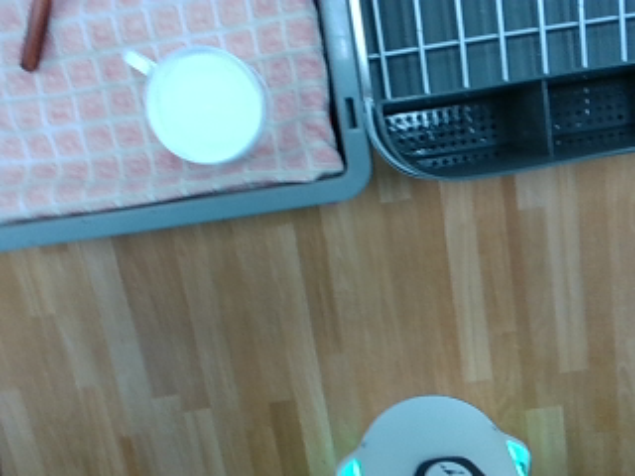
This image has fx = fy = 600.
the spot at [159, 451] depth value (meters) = 0.595
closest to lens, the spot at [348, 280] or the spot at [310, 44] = spot at [310, 44]
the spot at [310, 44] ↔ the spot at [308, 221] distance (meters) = 0.176
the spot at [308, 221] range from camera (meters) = 0.539
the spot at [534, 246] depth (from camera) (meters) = 0.550
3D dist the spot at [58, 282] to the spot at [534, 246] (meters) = 0.431
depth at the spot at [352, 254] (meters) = 0.548
